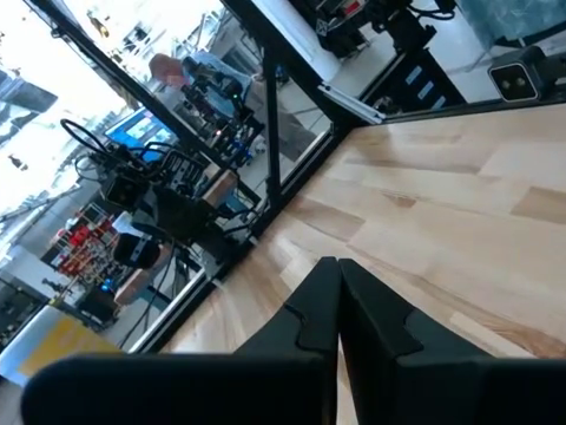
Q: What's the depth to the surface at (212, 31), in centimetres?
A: About 317.2 centimetres.
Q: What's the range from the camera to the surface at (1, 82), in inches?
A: I'd say 151.6 inches.
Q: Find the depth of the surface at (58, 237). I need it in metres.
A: The surface at (58, 237) sits about 4.298 metres away.
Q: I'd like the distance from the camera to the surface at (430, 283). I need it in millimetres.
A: Depth: 322 millimetres.
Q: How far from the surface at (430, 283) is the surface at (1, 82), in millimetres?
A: 4726 millimetres
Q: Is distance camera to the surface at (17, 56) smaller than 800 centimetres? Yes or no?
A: yes
